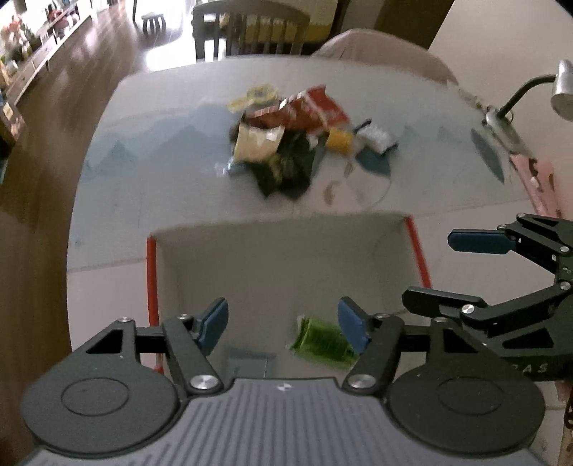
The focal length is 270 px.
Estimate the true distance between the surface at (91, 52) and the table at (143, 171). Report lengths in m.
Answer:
approximately 2.898 meters
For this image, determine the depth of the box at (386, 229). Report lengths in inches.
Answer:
approximately 12.4 inches
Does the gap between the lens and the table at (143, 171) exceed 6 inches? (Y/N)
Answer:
Y
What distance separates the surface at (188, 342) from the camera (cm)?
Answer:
approximately 8.1 centimeters
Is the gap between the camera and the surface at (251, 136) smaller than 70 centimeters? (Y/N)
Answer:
Y
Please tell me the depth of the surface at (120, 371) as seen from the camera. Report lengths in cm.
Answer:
approximately 5.7 centimeters
